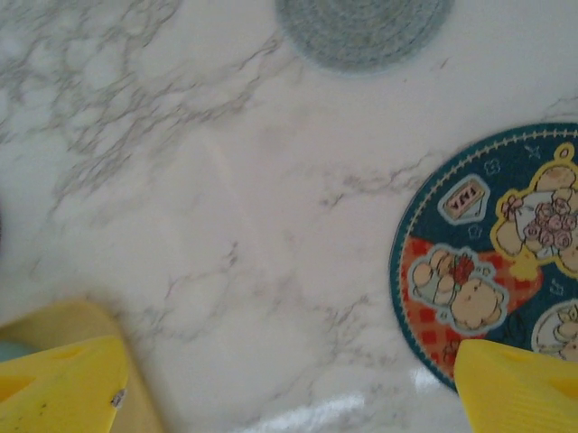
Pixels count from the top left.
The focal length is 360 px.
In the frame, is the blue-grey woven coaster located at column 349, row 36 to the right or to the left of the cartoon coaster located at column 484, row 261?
left
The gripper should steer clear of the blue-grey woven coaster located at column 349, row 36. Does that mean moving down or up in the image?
down
